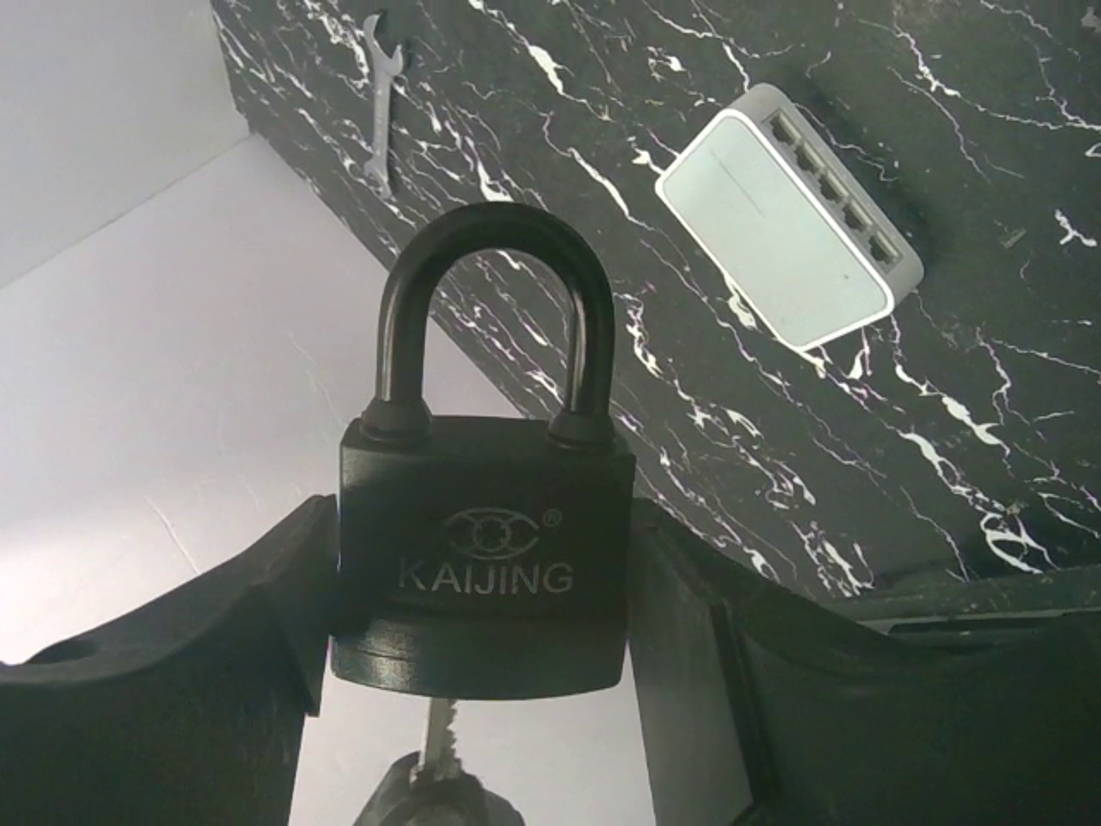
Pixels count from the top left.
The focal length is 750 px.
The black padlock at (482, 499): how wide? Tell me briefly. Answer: The width of the black padlock at (482, 499) is 5.0 cm.
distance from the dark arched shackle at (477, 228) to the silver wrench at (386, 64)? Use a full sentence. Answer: The dark arched shackle at (477, 228) and the silver wrench at (386, 64) are 42.6 cm apart.
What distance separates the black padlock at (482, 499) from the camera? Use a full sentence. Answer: From the lens, the black padlock at (482, 499) is about 12.8 cm away.
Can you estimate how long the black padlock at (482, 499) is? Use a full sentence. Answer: Based on the photo, the length of the black padlock at (482, 499) is estimated at 8.8 cm.
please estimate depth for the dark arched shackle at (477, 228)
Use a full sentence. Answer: The dark arched shackle at (477, 228) sits 12.3 cm from the camera.
